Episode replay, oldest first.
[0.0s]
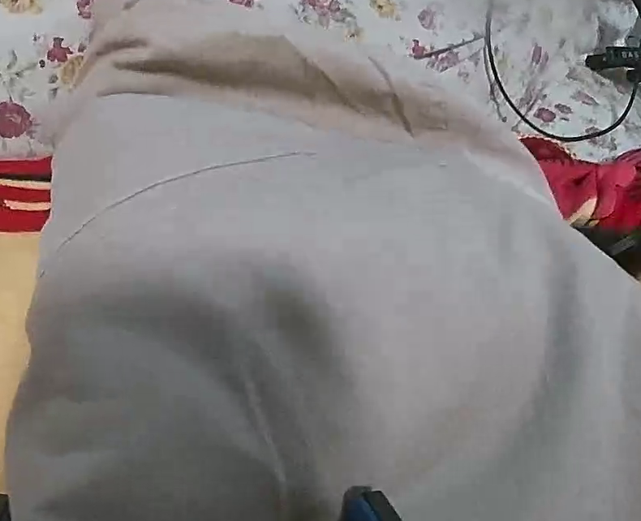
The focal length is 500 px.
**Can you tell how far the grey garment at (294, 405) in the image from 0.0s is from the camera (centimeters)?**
~10.8 cm

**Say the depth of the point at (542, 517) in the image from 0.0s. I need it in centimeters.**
~11.7 cm

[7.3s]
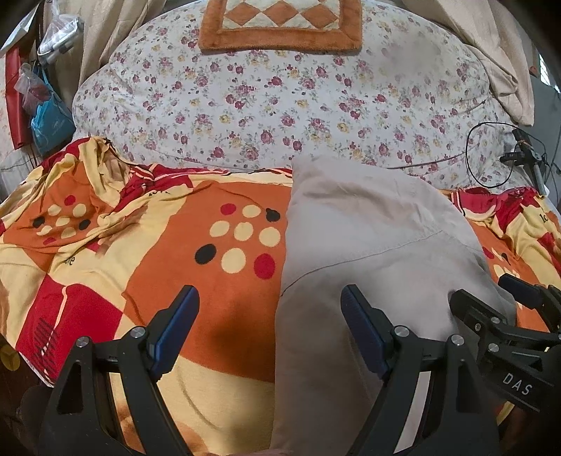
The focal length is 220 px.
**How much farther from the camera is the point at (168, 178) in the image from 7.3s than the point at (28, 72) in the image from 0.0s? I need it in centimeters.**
19.5 cm

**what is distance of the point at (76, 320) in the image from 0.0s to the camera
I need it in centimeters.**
~10.1 cm

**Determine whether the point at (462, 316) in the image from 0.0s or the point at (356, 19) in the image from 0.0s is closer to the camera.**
the point at (462, 316) in the image from 0.0s

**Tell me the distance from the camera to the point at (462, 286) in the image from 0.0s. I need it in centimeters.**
~14.7 cm

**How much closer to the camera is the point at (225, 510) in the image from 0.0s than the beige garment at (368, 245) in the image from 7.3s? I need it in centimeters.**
8.2 cm

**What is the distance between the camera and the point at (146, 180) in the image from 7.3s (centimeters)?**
~44.3 cm

